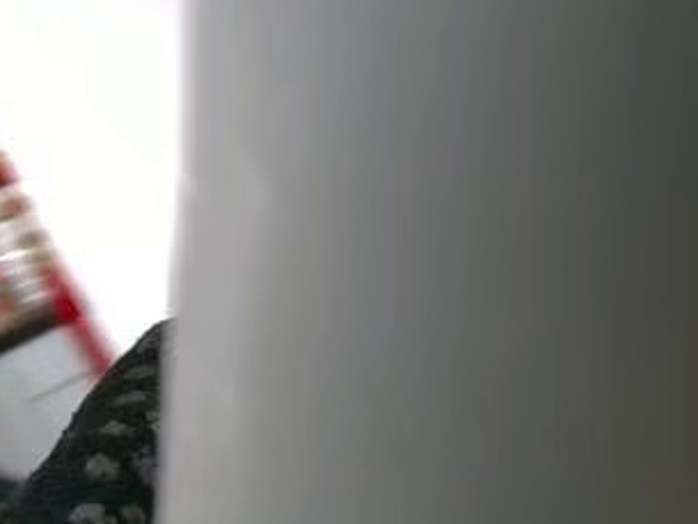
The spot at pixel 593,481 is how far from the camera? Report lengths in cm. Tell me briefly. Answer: Roughly 4.6 cm.
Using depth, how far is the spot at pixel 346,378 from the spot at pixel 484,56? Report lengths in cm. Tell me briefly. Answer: Roughly 1.8 cm.
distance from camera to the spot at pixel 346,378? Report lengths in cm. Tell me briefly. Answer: The camera is 4.8 cm from the spot at pixel 346,378.
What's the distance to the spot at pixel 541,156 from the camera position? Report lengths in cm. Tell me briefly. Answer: The depth is 4.0 cm.
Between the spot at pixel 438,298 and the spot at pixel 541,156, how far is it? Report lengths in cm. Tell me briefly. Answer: 0.9 cm
